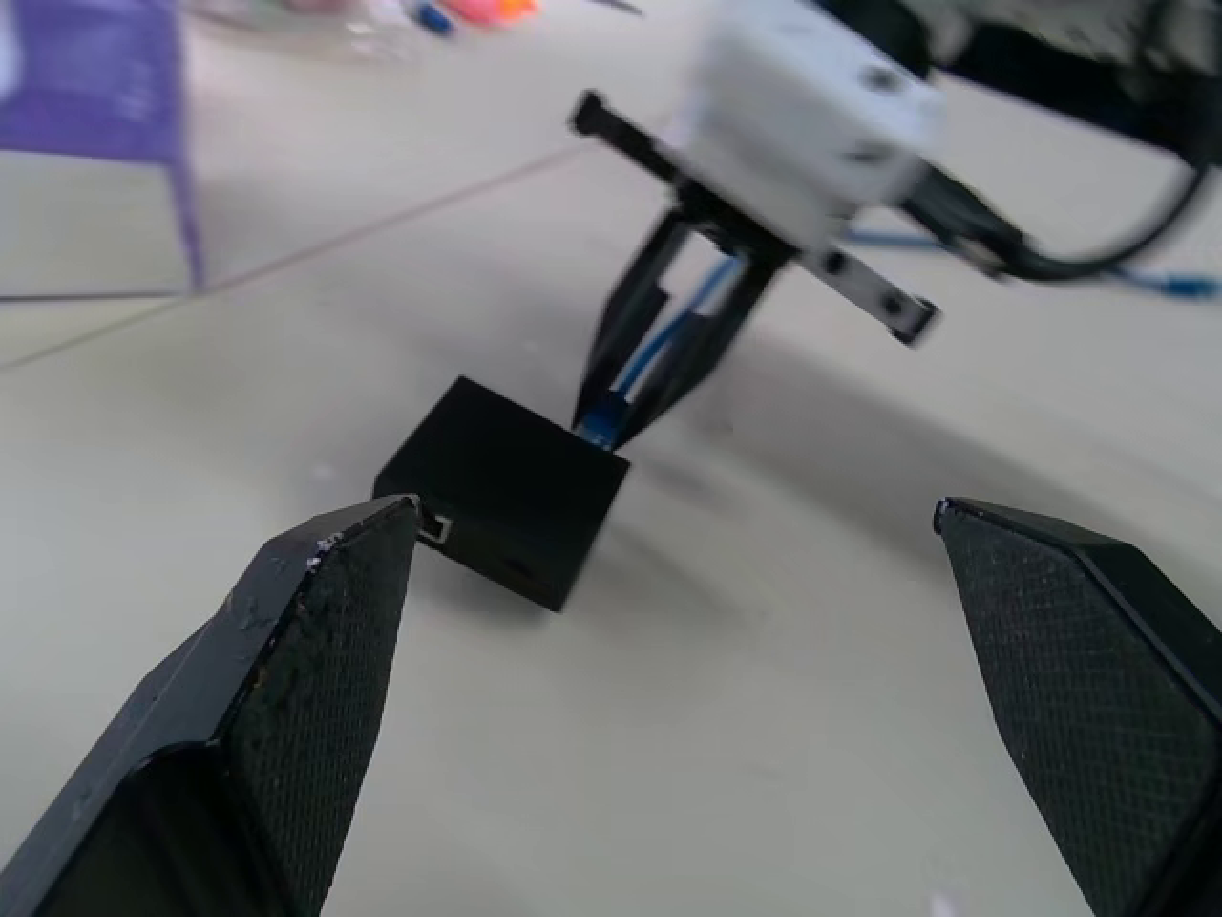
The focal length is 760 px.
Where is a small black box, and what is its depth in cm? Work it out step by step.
Position in the image: (516, 491)
Edges: (406, 441), (595, 539)
Span in pixels = √((595 − 406)² + (539 − 441)²) = 213 px
Actual span ≈ 5.3 cm
Depth = focal length × actual span / span in pixels = 760 × 5.3 / 213 = 18.9 cm
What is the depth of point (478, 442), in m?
0.192
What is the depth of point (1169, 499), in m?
0.277
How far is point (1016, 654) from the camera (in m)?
0.083
